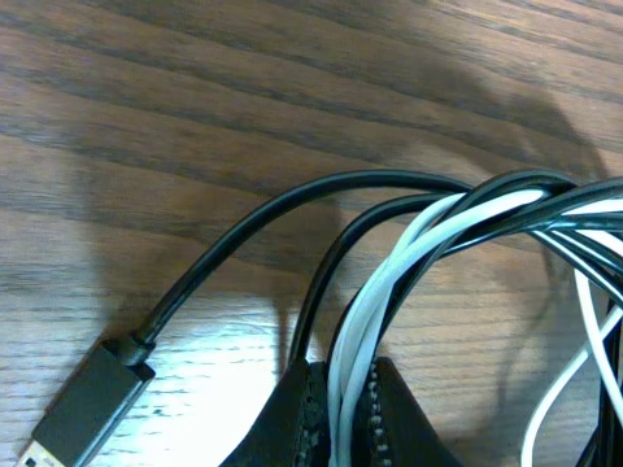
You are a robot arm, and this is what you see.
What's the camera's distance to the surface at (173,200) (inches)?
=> 4 inches
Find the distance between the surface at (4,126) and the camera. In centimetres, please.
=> 10 centimetres
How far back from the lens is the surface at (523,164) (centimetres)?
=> 13 centimetres
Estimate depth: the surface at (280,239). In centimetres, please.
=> 11 centimetres
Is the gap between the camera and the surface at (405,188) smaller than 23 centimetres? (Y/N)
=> Y
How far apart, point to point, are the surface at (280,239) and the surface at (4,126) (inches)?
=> 3 inches
